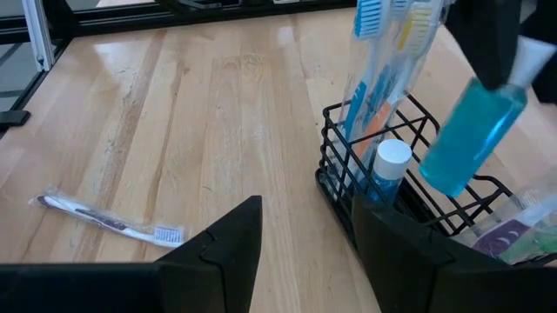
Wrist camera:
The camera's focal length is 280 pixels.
The off-center distance of the white-capped tube near [393, 158] from the gripper centerline is 2.6 in to the right.
The Euclidean distance from the gripper fingertips to the white cap near [529, 63] is 5.2 in.
The white-capped tube near [393, 158] lies ahead of the gripper tips, along the gripper axis, by 3.3 in.
